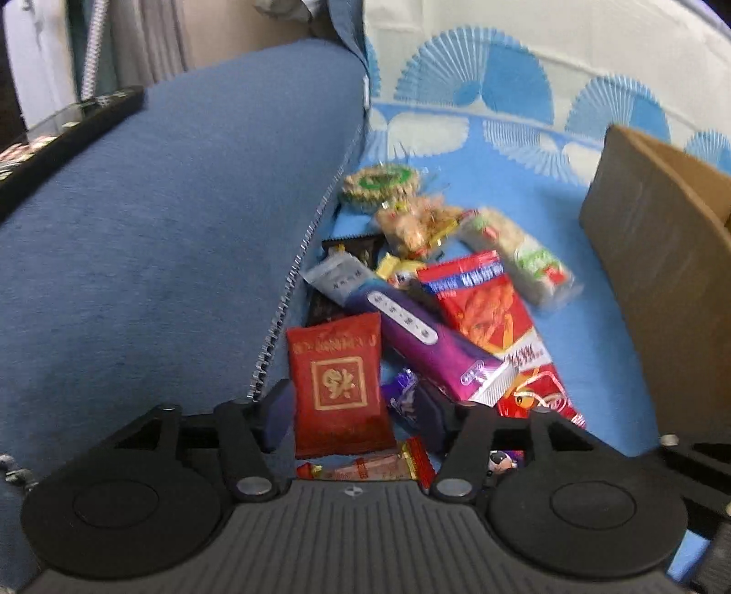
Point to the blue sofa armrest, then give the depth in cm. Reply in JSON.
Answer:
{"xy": [160, 220], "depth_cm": 10.7}

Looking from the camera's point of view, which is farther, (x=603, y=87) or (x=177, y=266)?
(x=603, y=87)

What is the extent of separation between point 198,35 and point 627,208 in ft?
3.033

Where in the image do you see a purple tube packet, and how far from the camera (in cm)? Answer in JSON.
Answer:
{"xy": [430, 341], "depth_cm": 18.5}

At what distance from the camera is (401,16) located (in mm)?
384

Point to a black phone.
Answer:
[60,137]

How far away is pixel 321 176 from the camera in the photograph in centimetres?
26.8

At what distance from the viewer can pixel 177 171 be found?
11.9 centimetres

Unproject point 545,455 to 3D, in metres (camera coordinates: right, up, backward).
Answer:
(0.044, -0.035, -0.064)

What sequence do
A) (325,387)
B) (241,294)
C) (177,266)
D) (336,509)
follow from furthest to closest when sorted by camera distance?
(325,387)
(241,294)
(177,266)
(336,509)

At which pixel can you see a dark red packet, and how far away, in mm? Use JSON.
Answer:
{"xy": [338, 384], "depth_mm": 181}

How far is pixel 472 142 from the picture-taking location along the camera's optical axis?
1.523ft

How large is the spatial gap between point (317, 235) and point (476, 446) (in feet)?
0.757

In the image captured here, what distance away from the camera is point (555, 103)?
1.390ft

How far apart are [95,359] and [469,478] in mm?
102

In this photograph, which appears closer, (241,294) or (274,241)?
(241,294)

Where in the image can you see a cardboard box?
(663, 256)

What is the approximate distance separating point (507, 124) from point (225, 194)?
1.683 ft

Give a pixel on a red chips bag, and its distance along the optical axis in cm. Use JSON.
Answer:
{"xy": [491, 315], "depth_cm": 20.1}

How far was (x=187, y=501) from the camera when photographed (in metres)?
0.052

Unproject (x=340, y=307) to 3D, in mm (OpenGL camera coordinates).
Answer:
(-11, -2, -231)

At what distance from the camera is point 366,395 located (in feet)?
0.587

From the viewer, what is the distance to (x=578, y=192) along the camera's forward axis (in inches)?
14.69
